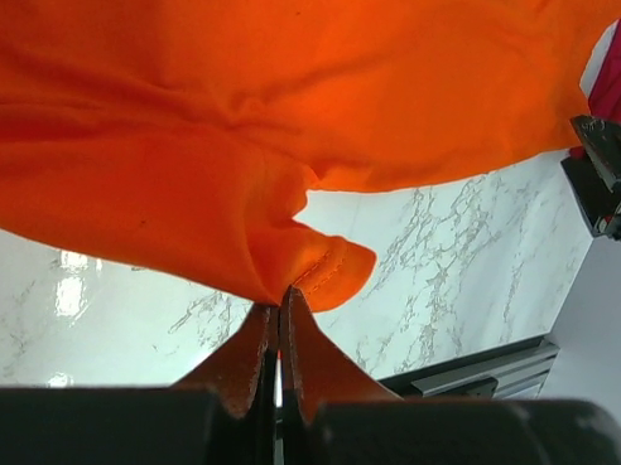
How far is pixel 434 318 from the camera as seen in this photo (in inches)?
20.90

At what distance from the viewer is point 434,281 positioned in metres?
0.502

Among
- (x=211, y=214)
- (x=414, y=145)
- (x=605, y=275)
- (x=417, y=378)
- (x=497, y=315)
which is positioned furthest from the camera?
(x=605, y=275)

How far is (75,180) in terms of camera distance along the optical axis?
22.9 centimetres

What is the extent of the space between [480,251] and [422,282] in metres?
0.092

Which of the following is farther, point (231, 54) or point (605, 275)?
point (605, 275)

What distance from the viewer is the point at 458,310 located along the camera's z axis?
55.8cm

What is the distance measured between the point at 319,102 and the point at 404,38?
79 mm

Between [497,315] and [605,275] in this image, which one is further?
[605,275]

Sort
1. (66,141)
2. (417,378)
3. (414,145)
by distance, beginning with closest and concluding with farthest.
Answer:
(66,141) → (414,145) → (417,378)

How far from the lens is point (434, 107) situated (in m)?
0.387

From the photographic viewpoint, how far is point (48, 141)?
0.730 feet

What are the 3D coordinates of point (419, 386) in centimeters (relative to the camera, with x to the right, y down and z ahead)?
(12.0, 17.1, 55.3)

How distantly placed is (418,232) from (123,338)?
0.877 feet

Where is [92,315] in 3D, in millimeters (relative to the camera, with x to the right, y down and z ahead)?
(-125, 48, 276)

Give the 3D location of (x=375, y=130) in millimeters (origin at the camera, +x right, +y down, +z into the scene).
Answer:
(46, -73, 358)

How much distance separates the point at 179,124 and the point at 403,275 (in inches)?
10.51

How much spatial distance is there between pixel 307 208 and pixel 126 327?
143mm

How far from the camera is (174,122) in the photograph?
265 mm

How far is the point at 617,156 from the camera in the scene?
17.08 inches

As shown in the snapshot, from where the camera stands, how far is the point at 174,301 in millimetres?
309

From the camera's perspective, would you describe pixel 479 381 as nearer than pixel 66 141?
No

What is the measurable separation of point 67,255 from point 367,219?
0.226m
